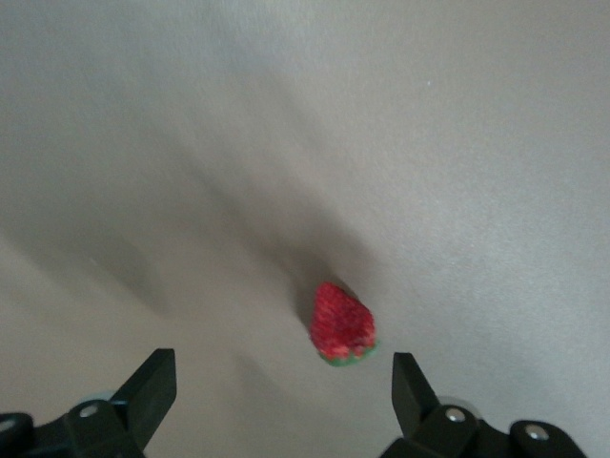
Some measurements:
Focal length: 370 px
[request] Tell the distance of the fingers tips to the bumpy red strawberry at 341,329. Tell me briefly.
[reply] The distance from the fingertips to the bumpy red strawberry at 341,329 is 3.2 cm.
